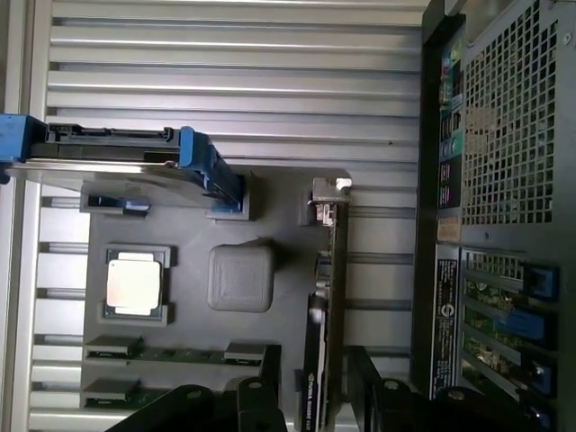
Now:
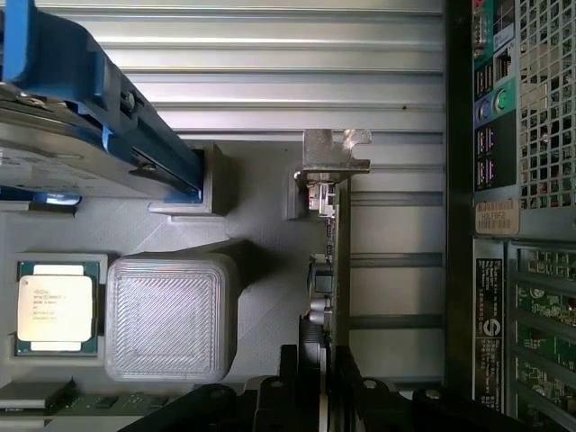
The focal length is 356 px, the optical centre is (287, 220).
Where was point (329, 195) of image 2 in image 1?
[330, 212]
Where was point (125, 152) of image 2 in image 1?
[210, 187]
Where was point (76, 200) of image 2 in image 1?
[147, 206]
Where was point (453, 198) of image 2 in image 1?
[422, 213]
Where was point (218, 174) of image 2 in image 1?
[252, 192]
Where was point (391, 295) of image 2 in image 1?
[376, 284]
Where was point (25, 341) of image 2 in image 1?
[111, 306]
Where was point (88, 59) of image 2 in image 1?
[208, 148]
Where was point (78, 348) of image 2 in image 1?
[148, 313]
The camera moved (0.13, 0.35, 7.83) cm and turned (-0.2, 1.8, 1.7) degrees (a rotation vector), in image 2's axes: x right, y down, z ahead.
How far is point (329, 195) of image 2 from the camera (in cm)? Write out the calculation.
In image 1: (330, 212)
Lens distortion: small
Corrected for the turn = (330, 212) rotated by (0.2, -1.8, -1.7) degrees = (318, 210)
Shift in y = 210 - 195 = 15 px
Pixels from centre = 210 - 220 = -10 px
Depth = (focal length * move down - pixels from centre * move ahead) / shift = (356 * 0.35 - (-10) * 7.83) / 15 = (124.6 - (-78.3)) / 15 = 202.9 / 15 = 13.5 cm
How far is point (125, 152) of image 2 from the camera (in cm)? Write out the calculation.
In image 1: (210, 187)
Lens distortion: small
Corrected for the turn = (210, 187) rotated by (0.2, -1.8, -1.7) degrees = (197, 188)
Shift in x = 197 - 125 = 72 px
Pixels from centre = 197 - 287 = -90 px
Depth = (focal length * move right - pixels from centre * move ahead) / shift = (356 * 0.13 - (-90) * 7.83) / 72 = (46.28 - (-704.7)) / 72 = 750.98 / 72 = 10.4 cm
